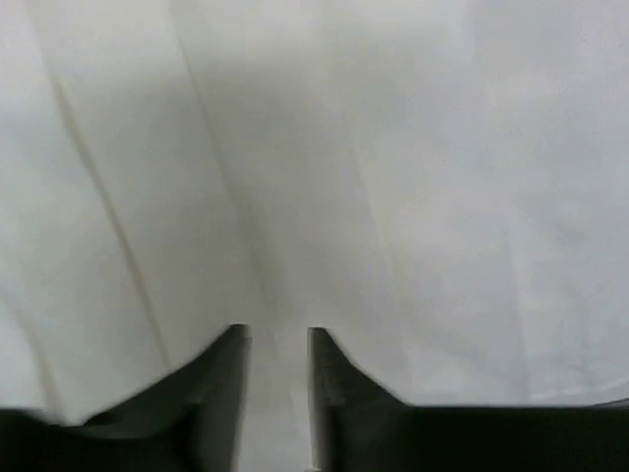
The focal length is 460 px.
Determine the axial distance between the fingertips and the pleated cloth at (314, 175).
approximately 6.5 cm

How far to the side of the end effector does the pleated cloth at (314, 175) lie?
right by 1.3 cm

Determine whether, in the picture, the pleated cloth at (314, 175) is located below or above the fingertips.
above

